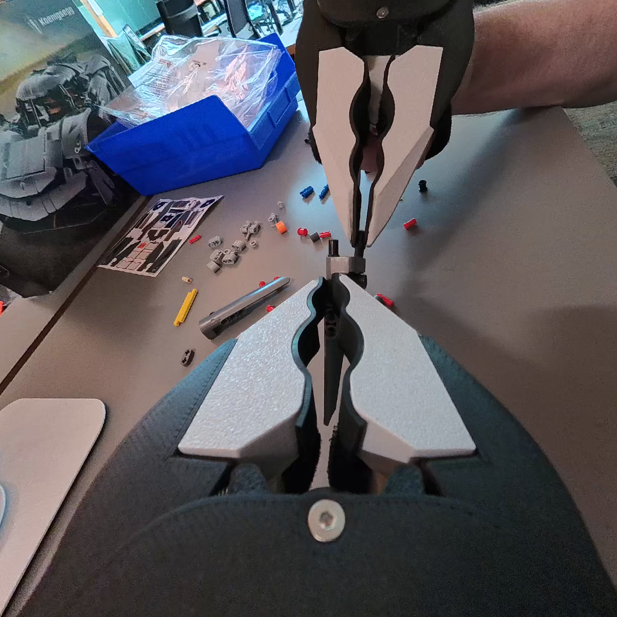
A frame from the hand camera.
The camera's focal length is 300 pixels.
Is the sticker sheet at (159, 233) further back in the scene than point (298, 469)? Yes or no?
Yes
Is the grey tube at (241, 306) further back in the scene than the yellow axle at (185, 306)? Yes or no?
No
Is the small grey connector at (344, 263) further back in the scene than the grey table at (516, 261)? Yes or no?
No
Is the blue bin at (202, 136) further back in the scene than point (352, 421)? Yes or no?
Yes
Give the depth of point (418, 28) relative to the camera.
Around 15.3 cm
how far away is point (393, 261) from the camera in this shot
Around 23.8 cm
